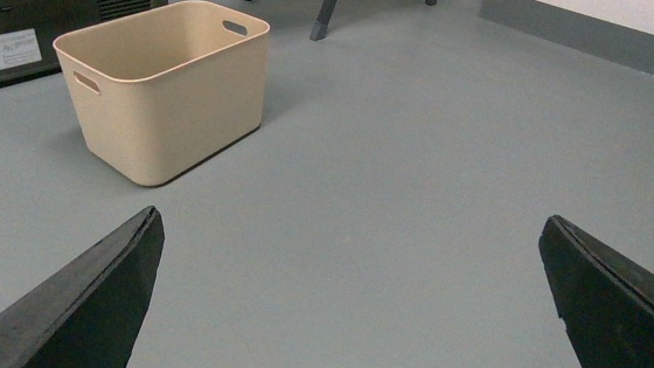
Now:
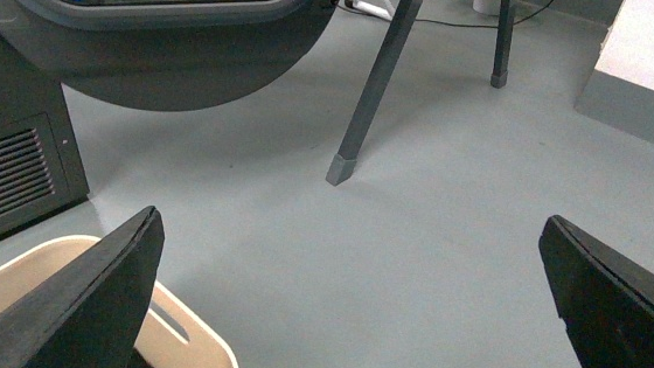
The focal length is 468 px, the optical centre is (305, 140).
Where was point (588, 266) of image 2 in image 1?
on the gripper
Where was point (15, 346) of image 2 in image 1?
on the gripper
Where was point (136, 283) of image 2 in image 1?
on the gripper
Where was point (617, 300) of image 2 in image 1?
on the gripper
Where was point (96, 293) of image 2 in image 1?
on the gripper
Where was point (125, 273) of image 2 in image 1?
on the gripper
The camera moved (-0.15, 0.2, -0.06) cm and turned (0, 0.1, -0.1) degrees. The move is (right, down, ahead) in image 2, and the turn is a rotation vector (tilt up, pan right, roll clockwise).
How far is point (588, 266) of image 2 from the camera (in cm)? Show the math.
Match in image 1: it moves with the camera, so can't triangulate
Estimated depth: about 8.4 cm
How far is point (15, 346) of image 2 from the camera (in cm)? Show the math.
Match in image 1: it moves with the camera, so can't triangulate
Estimated depth: about 6.1 cm
